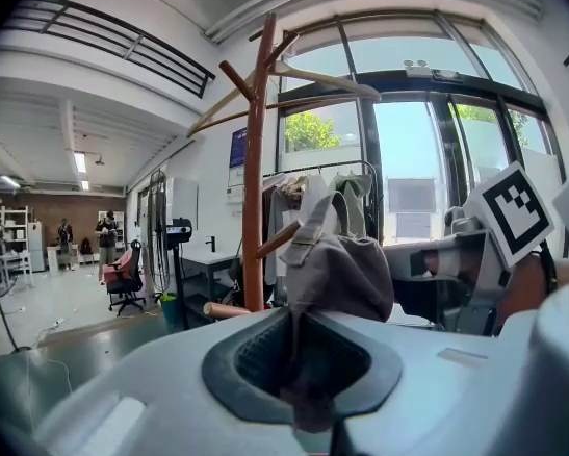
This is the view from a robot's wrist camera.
> From the camera's point of view, is the gray bag at <335, 264> or the rack pole at <255, 186> farther away? Answer in JSON.
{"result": "rack pole"}
> Check whether the distance from the camera to pixel <212, 203> exceeds 70 centimetres. Answer in JSON.
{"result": true}
> what depth is pixel <226, 271> at
Use centimeters. Answer in JSON.
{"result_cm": 163.9}
> Determine the distance from the gray bag at <335, 264> to pixel <231, 110>. Use centimeters. Answer in JSON.
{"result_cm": 226.0}
> Which is closer: pixel <231, 110>, pixel <427, 191>? Answer in JSON.
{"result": "pixel <427, 191>"}
> What's the camera's distance to pixel <167, 127>? Use centimeters. Answer in JSON.
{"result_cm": 156.6}
